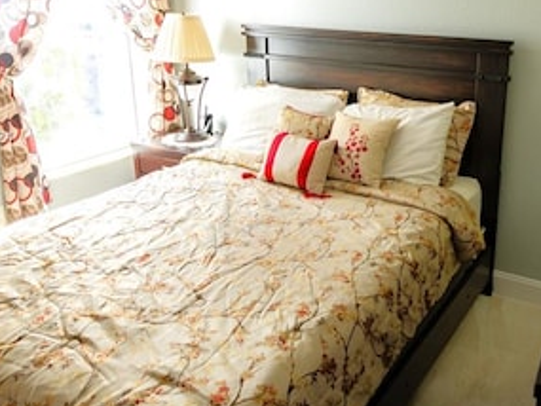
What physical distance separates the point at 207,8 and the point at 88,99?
915 mm

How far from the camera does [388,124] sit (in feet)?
7.91

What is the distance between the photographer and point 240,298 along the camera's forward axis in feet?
5.70

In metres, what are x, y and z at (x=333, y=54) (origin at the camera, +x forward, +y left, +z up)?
(2.88, -0.34, 0.81)

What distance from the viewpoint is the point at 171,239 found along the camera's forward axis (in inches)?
84.3

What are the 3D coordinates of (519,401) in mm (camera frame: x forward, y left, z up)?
(2084, -970, -769)

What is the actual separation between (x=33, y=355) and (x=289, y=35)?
2058 millimetres

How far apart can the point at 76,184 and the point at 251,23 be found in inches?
54.8

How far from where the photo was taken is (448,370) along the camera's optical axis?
228cm

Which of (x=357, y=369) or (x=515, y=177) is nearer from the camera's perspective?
(x=357, y=369)

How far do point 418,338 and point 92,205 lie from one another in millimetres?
1447

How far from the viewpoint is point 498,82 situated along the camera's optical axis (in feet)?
7.78

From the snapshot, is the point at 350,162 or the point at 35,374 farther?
the point at 350,162

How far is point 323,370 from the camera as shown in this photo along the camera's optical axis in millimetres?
1483

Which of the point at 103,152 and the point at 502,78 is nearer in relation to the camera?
the point at 502,78

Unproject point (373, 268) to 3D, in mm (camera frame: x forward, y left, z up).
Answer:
(1806, -345, -211)

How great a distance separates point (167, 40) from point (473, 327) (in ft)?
7.39

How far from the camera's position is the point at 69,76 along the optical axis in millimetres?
3443

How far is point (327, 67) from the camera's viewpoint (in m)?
2.92

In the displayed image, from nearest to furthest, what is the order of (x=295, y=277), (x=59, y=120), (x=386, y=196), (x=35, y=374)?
(x=35, y=374) < (x=295, y=277) < (x=386, y=196) < (x=59, y=120)

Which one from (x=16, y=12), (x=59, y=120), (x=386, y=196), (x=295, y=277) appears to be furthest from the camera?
(x=59, y=120)

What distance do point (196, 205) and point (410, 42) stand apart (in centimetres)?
128

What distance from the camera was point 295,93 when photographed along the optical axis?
113 inches
